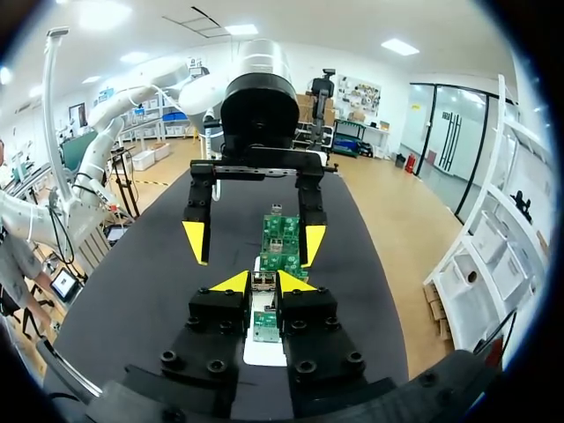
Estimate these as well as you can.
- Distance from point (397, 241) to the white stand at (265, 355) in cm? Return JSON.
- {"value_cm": 181.8}
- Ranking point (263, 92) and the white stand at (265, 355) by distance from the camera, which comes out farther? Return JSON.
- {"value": "white stand at (265, 355)"}
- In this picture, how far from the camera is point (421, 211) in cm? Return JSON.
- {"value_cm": 197.5}
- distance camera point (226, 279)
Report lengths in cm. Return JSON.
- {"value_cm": 33.7}
